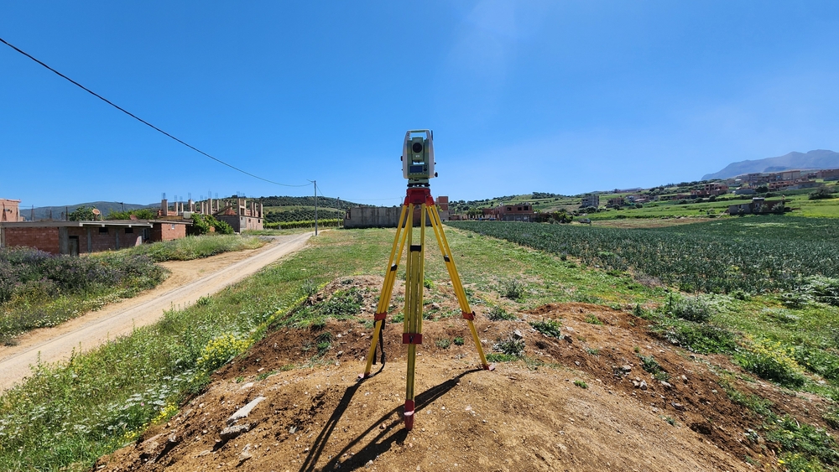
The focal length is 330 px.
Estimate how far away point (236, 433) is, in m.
3.47
